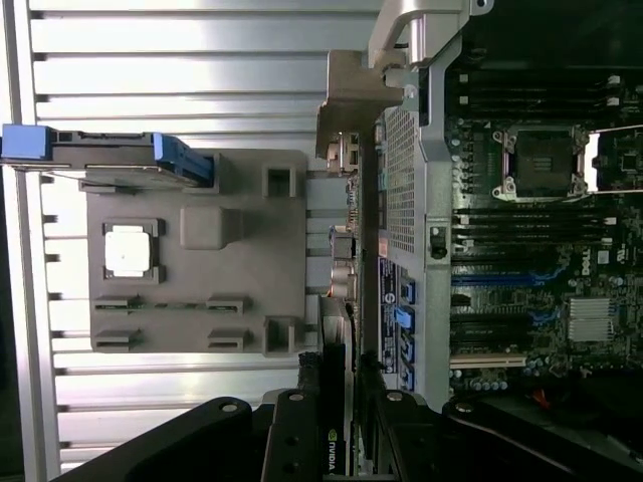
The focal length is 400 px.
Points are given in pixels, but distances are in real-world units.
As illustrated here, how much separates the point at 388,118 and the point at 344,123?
8.62 inches

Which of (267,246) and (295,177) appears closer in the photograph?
(295,177)

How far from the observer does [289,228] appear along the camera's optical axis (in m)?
0.40

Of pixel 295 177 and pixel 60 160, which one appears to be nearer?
pixel 60 160

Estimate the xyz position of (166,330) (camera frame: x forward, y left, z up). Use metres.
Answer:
(0.402, 0.157, -0.087)

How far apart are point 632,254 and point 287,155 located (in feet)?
1.21

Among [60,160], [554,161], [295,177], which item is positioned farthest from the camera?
[554,161]

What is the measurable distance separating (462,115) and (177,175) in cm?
27.2

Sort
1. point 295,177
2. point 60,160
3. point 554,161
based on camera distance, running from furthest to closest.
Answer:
point 554,161 → point 295,177 → point 60,160

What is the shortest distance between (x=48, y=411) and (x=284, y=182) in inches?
13.66

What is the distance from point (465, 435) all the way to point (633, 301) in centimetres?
42.4

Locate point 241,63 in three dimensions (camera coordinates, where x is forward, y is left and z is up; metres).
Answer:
(0.394, 0.079, 0.182)

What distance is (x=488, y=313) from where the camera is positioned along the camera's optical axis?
1.313 feet

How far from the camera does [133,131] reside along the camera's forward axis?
1.299 ft

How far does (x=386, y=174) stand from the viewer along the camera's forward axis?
0.35 meters

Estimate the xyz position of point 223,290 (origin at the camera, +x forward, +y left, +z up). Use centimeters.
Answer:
(40.3, 9.9, -4.6)

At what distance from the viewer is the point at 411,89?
0.25 metres

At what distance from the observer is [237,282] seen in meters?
0.40

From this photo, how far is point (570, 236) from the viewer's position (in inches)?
15.61

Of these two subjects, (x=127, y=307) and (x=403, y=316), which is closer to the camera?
(x=403, y=316)

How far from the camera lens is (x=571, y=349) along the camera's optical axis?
40.6cm

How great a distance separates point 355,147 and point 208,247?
0.485 feet

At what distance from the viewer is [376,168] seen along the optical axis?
387mm
